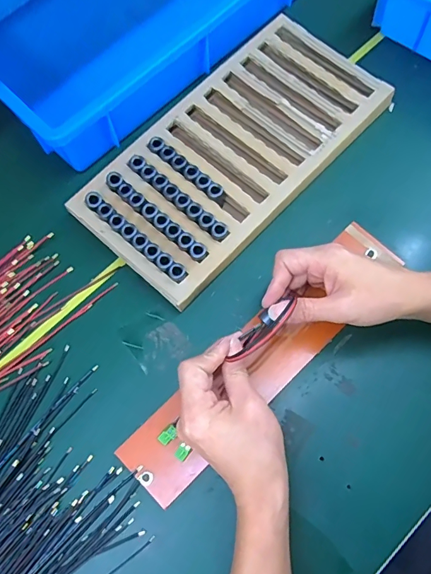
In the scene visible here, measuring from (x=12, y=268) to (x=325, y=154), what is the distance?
363 millimetres

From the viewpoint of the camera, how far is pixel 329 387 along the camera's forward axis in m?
0.408

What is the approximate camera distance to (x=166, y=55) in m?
0.552

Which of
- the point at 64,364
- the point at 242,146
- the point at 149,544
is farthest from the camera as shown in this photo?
the point at 242,146

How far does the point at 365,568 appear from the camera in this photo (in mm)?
340

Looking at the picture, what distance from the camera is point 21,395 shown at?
16.49 inches

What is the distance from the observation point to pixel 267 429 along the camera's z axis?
326mm

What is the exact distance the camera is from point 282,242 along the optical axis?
0.464 meters

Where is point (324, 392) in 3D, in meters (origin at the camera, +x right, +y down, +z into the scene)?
(0.109, 0.108, 0.407)

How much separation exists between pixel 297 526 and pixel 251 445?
0.110m

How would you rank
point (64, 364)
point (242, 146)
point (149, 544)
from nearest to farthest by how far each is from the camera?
point (149, 544) → point (64, 364) → point (242, 146)

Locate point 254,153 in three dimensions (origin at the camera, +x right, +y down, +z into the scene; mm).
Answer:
(44, -142, 489)

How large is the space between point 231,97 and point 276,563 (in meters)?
0.474

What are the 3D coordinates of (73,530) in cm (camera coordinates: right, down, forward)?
(-12.9, 22.5, 36.6)

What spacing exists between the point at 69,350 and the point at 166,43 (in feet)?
1.279

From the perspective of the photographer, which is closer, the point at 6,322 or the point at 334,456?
the point at 334,456

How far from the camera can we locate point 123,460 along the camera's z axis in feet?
1.257

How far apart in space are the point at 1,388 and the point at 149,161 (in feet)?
0.927

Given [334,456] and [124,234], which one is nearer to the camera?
[334,456]

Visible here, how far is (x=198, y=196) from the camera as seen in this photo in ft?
1.521

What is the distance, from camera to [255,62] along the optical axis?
528 millimetres

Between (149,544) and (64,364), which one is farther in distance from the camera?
(64,364)

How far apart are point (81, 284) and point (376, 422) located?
1.102 ft
